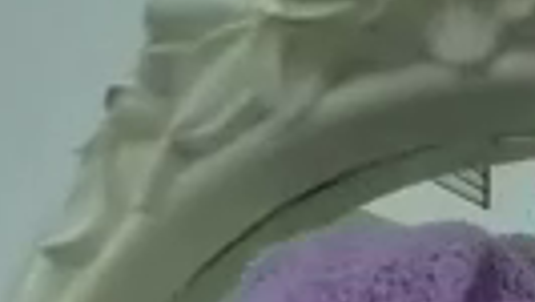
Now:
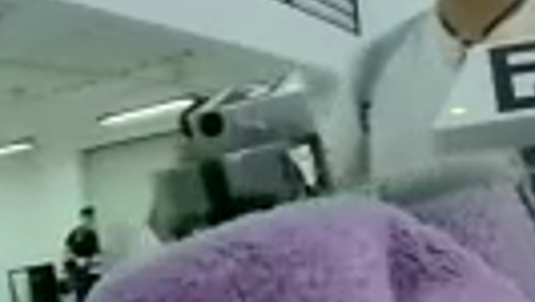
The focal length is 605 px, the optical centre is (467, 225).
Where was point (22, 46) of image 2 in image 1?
hidden
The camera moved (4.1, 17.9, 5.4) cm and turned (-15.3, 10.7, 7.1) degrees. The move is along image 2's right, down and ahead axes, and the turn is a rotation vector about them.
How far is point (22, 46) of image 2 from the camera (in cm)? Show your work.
In image 1: hidden, so can't triangulate
Depth by eye: about 314.3 cm
